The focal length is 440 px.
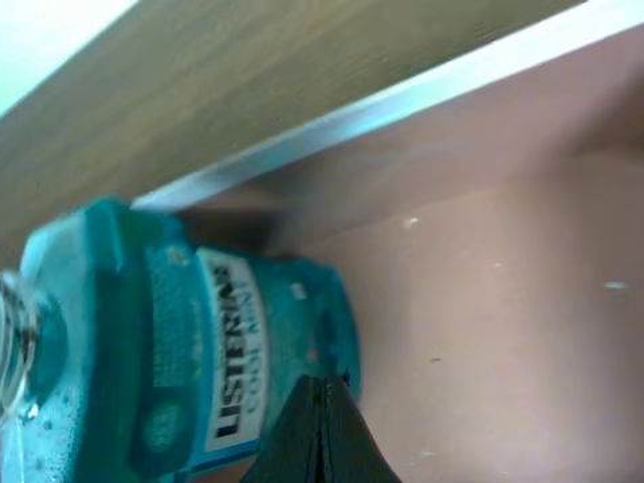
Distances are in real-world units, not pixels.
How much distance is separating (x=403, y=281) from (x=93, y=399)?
13.9 centimetres

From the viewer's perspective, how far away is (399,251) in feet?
0.666

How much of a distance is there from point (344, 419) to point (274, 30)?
27.1 cm

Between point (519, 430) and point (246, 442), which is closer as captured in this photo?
point (246, 442)

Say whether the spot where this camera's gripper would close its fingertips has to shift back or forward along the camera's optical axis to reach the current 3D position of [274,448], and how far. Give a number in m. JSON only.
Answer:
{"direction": "back", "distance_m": 0.032}

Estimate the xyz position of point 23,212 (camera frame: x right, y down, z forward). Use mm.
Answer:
(-280, -27, 408)

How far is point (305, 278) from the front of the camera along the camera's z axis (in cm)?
18.7

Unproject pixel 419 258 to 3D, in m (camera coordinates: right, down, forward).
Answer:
(0.044, 0.008, 0.197)

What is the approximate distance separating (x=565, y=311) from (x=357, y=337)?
3.45 inches

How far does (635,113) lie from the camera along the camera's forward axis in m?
0.137

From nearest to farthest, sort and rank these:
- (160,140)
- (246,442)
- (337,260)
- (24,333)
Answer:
(24,333)
(246,442)
(337,260)
(160,140)

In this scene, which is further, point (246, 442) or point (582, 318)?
point (582, 318)

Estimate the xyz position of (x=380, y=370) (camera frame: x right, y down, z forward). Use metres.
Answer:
(0.026, 0.058, 0.195)

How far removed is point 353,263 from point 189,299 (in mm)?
106

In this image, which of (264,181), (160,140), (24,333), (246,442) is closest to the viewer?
(24,333)

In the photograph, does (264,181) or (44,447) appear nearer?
(44,447)

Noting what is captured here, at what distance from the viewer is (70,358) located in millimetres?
93

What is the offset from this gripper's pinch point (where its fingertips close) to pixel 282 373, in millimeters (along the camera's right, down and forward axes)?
(-13, 10, 50)

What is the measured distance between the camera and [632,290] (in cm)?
15.4

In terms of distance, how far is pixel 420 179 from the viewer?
0.169m

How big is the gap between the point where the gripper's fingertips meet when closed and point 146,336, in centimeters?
4.4

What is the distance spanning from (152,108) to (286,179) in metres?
0.230

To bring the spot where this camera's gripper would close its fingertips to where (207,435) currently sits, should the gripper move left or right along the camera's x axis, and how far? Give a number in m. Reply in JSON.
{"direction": "left", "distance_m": 0.030}

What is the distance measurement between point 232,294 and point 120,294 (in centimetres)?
4.0

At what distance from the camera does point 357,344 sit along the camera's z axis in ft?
0.662

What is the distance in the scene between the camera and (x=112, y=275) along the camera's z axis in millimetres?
103

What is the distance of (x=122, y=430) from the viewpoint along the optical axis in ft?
0.308
